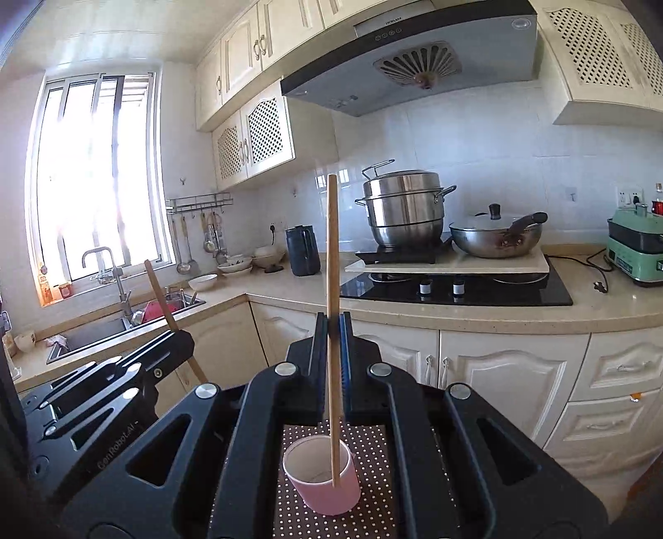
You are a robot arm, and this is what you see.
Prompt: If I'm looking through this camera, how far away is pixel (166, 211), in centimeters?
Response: 127.6 centimeters.

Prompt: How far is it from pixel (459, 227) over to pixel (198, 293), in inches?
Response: 47.1 inches.

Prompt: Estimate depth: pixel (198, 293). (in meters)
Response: 1.165 meters.

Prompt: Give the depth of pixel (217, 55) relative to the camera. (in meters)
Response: 1.106 meters.

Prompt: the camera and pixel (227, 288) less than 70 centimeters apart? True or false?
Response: False.

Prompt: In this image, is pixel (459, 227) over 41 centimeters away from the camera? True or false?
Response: True.

